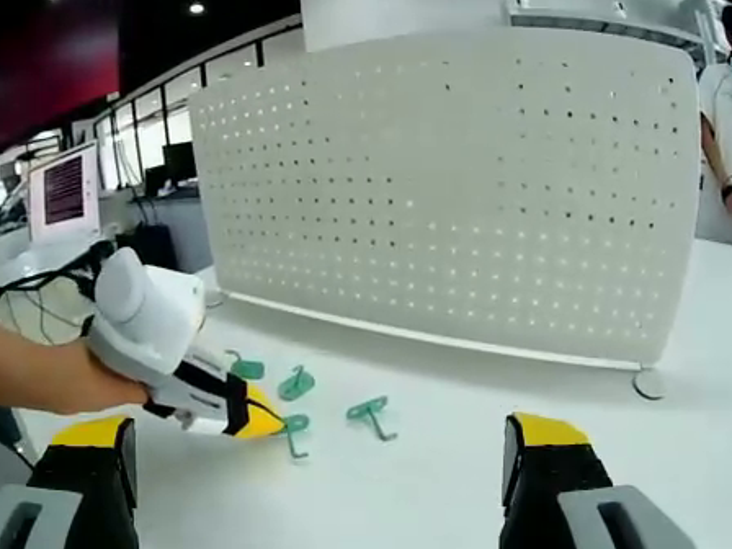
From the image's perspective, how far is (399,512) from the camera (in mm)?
222

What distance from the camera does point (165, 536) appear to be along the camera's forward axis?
17.9cm

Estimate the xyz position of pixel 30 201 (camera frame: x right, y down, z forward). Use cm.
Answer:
(-94.5, -20.1, 61.5)

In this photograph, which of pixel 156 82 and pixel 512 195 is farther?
pixel 156 82

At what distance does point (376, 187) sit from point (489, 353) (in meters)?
0.247

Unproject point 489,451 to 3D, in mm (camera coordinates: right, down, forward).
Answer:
(116, 159, 270)

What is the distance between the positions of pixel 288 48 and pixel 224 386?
13.128 ft

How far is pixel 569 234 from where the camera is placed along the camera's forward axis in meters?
0.322

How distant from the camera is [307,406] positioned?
0.342 m

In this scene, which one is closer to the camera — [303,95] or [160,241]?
[303,95]

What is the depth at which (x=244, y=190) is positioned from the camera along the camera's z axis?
0.490 m

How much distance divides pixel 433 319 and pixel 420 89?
27.5cm

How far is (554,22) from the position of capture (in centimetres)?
151.4

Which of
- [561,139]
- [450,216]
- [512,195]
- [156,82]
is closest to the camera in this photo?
[561,139]

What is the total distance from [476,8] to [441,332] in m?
2.755

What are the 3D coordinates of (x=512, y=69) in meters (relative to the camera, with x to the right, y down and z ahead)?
(0.155, -0.201, 0.282)

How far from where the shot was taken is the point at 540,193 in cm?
32.1

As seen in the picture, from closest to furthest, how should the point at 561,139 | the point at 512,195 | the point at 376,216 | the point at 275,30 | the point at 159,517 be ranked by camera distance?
the point at 159,517 < the point at 561,139 < the point at 512,195 < the point at 376,216 < the point at 275,30

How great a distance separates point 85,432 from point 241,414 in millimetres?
188

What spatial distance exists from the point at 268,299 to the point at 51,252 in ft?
1.936

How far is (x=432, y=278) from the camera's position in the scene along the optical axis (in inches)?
16.27

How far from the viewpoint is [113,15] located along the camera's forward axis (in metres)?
0.405

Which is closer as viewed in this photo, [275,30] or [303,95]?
[303,95]
